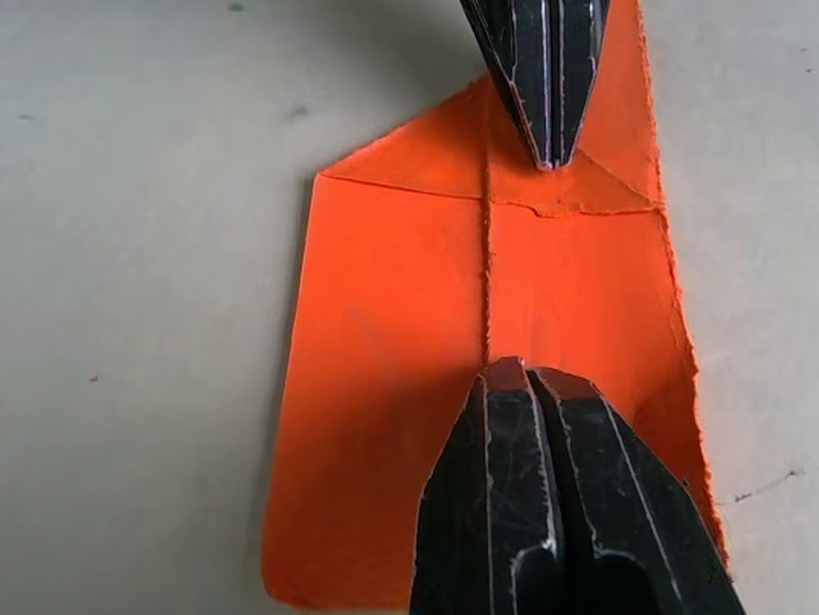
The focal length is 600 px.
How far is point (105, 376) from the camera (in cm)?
10.2
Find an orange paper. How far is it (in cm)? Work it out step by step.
Position in the image: (455, 257)
Endpoints: (294, 325), (673, 267)
Size in pixels = √((673 - 294)² + (325 - 267)²) = 383 px
True size ≈ 7.3 cm
Depth = focal length × true size / size in pixels = 600 × 7.3 / 383 = 11.4 cm
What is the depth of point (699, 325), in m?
0.11
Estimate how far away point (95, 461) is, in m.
0.10
